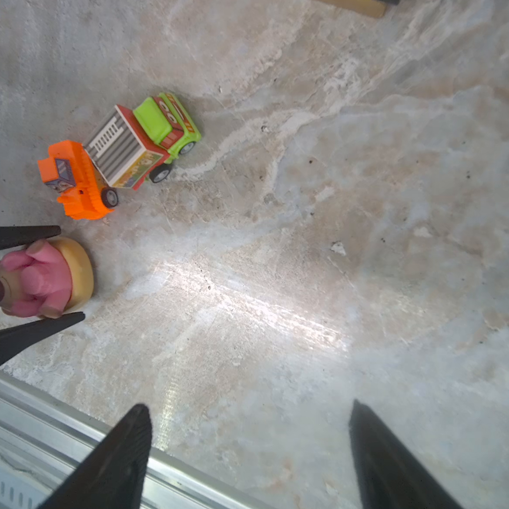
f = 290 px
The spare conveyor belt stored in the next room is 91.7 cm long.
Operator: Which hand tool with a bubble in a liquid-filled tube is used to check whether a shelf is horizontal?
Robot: A spirit level
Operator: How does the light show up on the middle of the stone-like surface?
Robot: It shows up as a bright, glossy reflection.
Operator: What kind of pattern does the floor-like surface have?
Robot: Marble-like veins and blotches
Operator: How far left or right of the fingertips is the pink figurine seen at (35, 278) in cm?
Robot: Just about 12.4 cm left.
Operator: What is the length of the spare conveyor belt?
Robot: The spare conveyor belt is 91.7 cm long.
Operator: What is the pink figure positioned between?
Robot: The pink figure is between two black, finger-like prongs.
